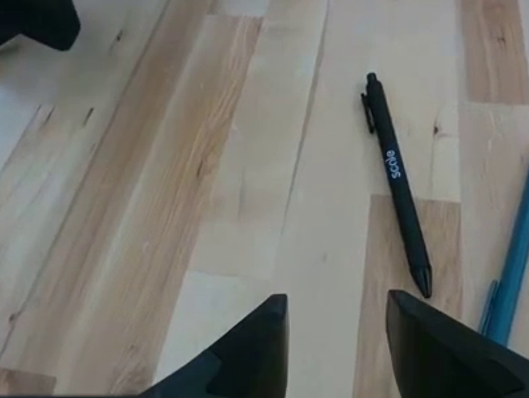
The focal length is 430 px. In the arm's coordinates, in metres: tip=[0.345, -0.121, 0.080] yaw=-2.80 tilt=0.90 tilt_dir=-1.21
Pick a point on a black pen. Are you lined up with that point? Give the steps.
Black pen: at (378, 117)
Going straight down, the gripper lands at: (325, 389)
Gap right in the picture ≈ 0.036 m
Gap up in the picture ≈ 0.149 m
Picture right, in the arm's axes = (cos(yaw), sin(yaw)) = (cos(-2.80), sin(-2.80)) = (-0.942, -0.335)
Picture up, in the arm's axes = (-sin(yaw), cos(yaw)) = (0.335, -0.942)
Move = gap right × picture right + gap up × picture up = 0.036 × (-0.942, -0.335) + 0.149 × (0.335, -0.942) = (0.016, -0.152) m
Target = tip + move = (0.345, -0.121) + (0.016, -0.152) = (0.361, -0.273) m
Length of the move = √(0.016² + (-0.152)²) = 0.153 m
Lined up (within 0.02 m)? 0.153 ≥ 0.02, so no
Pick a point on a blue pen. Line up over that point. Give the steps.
Blue pen: at (501, 298)
Going straight down, the gripper lands at: (325, 389)
Gap right in the picture ≈ 0.081 m
Gap up in the picture ≈ 0.036 m
Picture right, in the arm's axes = (cos(yaw), sin(yaw)) = (cos(-2.80), sin(-2.80)) = (-0.942, -0.335)
Picture up, in the arm's axes = (-sin(yaw), cos(yaw)) = (0.335, -0.942)
Move = gap right × picture right + gap up × picture up = 0.081 × (-0.942, -0.335) + 0.036 × (0.335, -0.942) = (-0.064, -0.061) m
Target = tip + move = (0.345, -0.121) + (-0.064, -0.061) = (0.281, -0.182) m
Length of the move = √((-0.064)² + (-0.061)²) = 0.088 m
Lined up before the move (within 0.02 m)? 0.088 ≥ 0.02, so no
